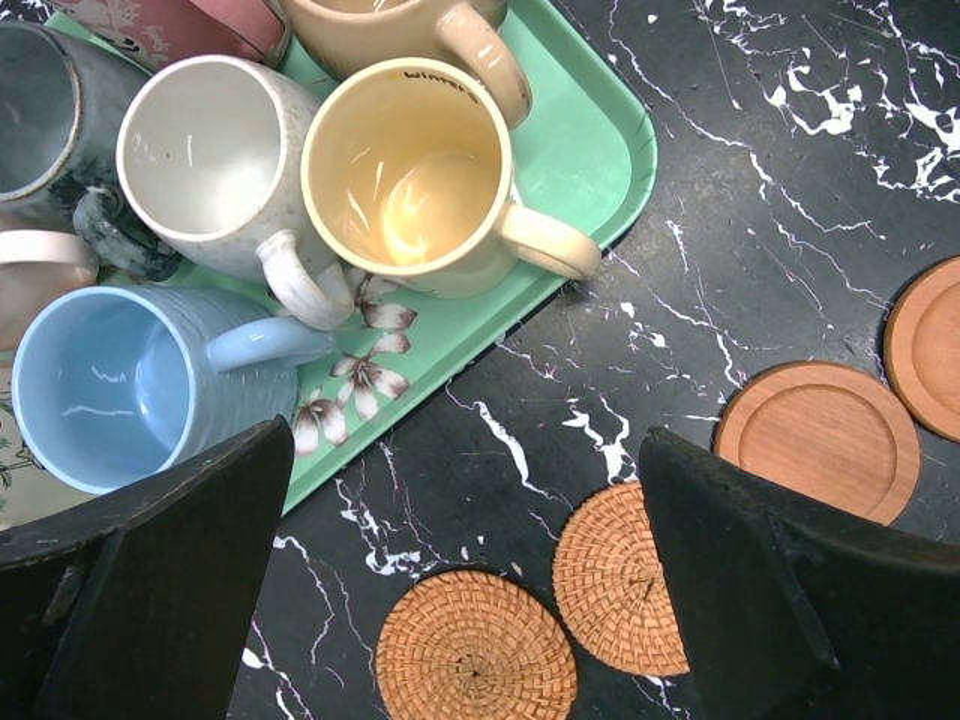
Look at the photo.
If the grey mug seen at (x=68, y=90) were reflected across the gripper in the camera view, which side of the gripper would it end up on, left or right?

Right

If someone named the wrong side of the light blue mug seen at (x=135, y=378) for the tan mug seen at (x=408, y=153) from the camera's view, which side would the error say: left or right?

Left

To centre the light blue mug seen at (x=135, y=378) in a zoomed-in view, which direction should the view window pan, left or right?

Left

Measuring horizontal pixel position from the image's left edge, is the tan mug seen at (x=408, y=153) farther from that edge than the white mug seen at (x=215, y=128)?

Yes

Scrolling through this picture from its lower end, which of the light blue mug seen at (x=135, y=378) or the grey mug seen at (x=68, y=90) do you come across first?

The light blue mug

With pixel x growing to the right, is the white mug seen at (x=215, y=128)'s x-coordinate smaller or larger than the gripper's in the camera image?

Smaller

